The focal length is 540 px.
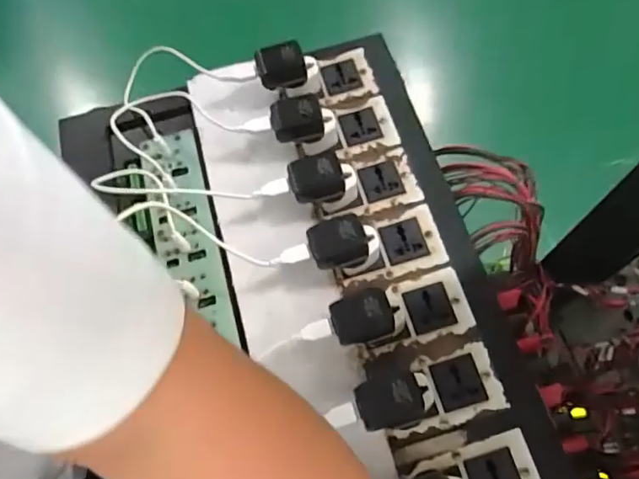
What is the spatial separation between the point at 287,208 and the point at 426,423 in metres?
0.238

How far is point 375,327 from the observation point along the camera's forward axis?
433 mm

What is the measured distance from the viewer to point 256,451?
22.6 centimetres

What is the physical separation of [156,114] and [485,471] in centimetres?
49.1

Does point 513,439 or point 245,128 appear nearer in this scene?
point 513,439

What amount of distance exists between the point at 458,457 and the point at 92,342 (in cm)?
35.9

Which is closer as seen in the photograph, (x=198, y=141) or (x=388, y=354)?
(x=388, y=354)

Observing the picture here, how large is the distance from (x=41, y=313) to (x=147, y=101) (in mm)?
473

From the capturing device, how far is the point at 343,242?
45.7 centimetres

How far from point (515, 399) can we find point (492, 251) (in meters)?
0.293

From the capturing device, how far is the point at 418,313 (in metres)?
0.487

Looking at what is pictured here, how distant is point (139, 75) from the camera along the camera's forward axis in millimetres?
601

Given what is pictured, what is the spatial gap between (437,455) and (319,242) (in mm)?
203

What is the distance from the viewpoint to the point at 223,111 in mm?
596

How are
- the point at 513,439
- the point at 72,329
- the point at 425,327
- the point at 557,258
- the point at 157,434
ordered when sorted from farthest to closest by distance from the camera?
the point at 557,258
the point at 425,327
the point at 513,439
the point at 157,434
the point at 72,329

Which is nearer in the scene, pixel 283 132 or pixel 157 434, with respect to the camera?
pixel 157 434

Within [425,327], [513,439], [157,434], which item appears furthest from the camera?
[425,327]

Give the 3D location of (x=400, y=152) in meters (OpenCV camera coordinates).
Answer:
(0.086, -0.090, 0.557)

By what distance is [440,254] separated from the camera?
51.0 cm

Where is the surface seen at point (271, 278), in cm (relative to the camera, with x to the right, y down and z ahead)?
(-4.3, 3.6, 50.5)

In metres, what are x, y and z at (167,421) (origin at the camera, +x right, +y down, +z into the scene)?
(-0.060, 0.072, 0.215)

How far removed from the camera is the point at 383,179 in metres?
0.547

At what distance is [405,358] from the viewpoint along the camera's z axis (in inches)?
18.65
